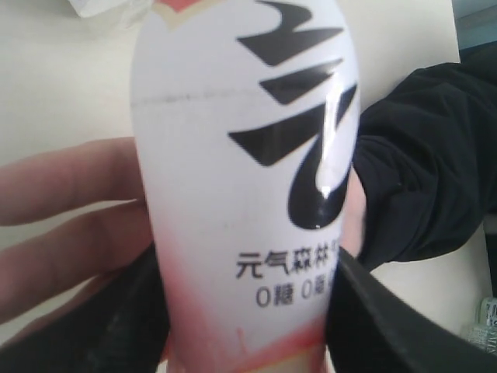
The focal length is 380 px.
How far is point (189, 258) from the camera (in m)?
0.082
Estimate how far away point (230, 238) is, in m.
0.078
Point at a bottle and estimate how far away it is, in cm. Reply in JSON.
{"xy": [245, 108], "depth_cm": 7.3}
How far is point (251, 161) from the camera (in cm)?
7.5
